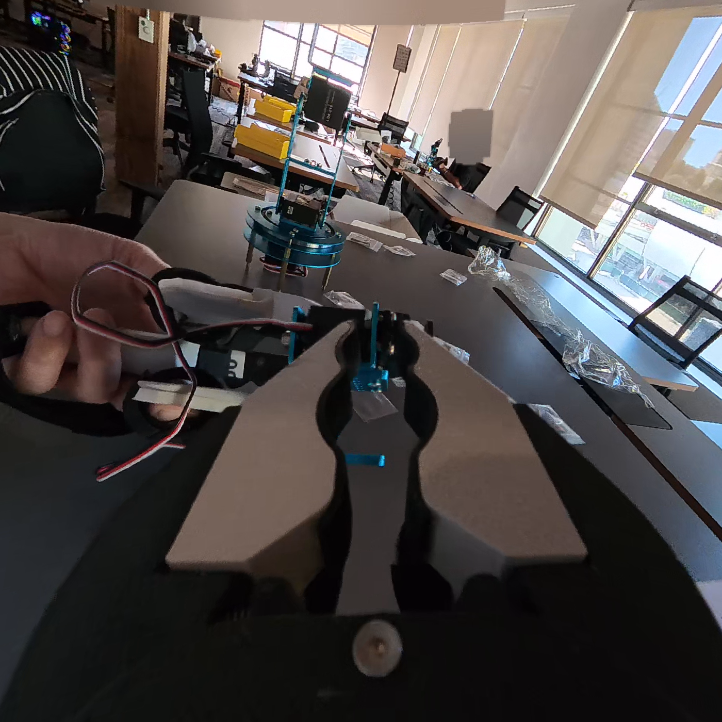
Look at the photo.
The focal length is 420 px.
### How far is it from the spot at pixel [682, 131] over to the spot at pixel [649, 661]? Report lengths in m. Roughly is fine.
roughly 4.96 m

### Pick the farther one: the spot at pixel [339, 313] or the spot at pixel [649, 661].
The spot at pixel [339, 313] is further.

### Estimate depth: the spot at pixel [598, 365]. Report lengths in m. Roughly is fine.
About 0.62 m from the camera.

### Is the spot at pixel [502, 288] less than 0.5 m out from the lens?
No.

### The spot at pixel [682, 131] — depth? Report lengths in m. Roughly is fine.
The camera is 3.54 m from the spot at pixel [682, 131].

